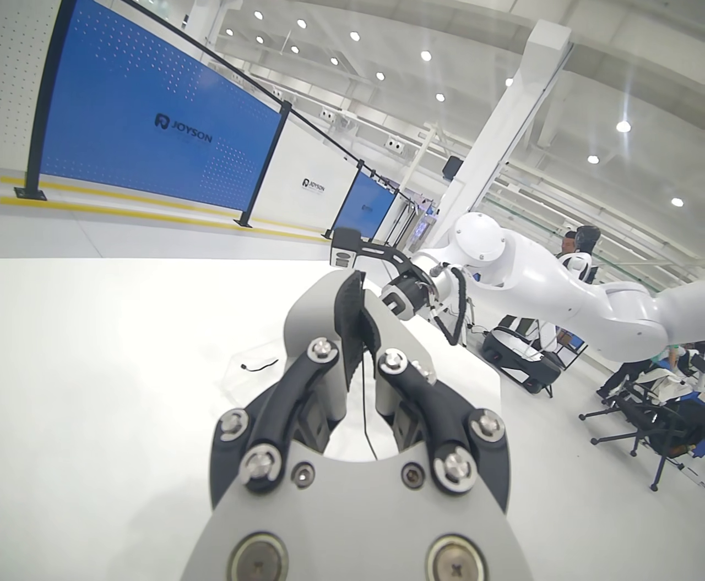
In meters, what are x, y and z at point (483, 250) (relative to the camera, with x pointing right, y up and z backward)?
(0.162, 0.052, -0.338)

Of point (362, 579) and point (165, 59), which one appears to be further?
point (165, 59)

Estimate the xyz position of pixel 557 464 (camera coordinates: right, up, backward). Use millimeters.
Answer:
(1507, -1320, -1877)

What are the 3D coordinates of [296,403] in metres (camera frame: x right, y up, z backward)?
(-0.017, -0.032, -0.074)

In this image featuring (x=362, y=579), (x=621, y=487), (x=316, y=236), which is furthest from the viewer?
(x=316, y=236)

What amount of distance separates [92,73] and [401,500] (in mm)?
2210

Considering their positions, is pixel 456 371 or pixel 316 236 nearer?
pixel 456 371

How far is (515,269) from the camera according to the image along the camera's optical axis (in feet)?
1.089

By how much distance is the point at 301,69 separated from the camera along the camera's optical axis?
186.76 inches

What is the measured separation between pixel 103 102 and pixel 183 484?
2.129 metres

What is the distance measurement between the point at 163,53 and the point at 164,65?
6.0 cm

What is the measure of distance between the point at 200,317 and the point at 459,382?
0.507 metres

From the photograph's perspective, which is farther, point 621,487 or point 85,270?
point 621,487

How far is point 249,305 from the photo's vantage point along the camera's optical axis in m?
0.429

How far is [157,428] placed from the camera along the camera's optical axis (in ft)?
0.677

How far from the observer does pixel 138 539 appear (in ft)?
0.474

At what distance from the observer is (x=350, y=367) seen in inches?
4.49

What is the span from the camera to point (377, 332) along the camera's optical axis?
0.345ft

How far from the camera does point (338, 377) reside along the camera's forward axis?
0.089m

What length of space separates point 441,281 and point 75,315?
40.4cm

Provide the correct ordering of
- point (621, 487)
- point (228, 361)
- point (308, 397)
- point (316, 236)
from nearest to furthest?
1. point (308, 397)
2. point (228, 361)
3. point (621, 487)
4. point (316, 236)

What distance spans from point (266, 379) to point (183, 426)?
10.2 cm

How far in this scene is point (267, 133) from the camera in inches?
91.53
